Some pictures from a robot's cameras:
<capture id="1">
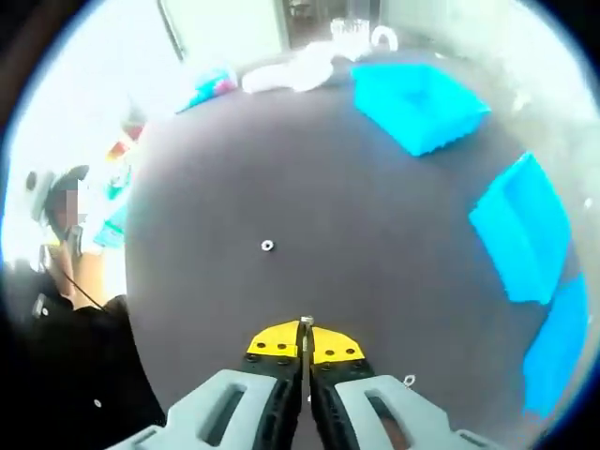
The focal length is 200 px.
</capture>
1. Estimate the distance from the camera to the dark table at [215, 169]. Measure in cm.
19.2 cm
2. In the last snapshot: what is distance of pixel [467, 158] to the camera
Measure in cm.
17.6 cm
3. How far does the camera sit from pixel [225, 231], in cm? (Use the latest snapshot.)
16.3 cm
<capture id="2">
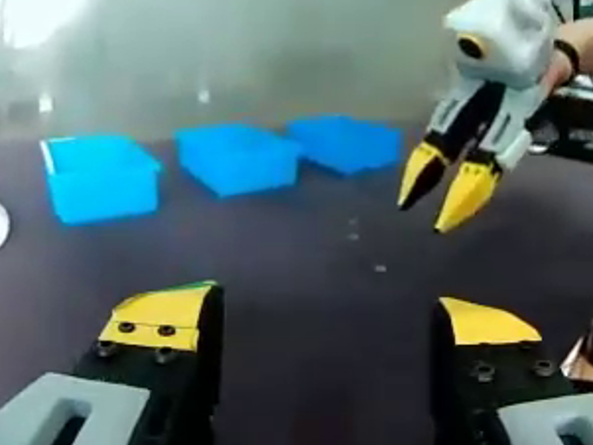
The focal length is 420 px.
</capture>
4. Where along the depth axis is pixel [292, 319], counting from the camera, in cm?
28.3 cm
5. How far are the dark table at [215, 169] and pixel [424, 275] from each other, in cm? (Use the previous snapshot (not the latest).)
22.6 cm
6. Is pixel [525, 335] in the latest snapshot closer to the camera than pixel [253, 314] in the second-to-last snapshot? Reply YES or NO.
YES
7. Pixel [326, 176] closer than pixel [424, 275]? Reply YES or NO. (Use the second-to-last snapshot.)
NO
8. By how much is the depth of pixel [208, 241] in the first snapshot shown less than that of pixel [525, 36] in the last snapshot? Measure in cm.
8.7 cm
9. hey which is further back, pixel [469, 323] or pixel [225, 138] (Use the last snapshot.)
pixel [225, 138]
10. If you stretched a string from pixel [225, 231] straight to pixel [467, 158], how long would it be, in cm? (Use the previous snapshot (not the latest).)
28.2 cm
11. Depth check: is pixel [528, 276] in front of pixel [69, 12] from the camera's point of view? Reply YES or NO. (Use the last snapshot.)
YES
